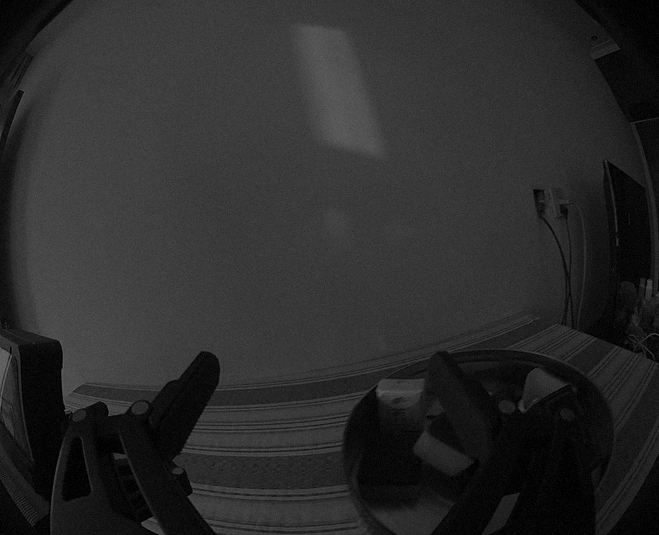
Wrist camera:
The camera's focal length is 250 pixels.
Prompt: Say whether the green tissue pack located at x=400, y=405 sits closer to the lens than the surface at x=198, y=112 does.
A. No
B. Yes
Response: B.

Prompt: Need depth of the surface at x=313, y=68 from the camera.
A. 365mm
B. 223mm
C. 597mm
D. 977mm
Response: A.

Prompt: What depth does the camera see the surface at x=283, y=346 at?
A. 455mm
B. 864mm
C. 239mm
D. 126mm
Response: A.

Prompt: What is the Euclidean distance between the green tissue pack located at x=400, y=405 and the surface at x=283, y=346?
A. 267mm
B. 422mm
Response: A.

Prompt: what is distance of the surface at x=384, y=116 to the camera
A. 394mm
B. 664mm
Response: A.

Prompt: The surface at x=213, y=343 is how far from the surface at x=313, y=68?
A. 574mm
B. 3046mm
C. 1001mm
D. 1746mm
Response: A.

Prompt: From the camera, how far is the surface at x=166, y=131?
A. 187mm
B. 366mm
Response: B.

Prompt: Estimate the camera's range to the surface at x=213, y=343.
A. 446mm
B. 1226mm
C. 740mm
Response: A.

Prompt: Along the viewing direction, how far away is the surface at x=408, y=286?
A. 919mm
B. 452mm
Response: B.

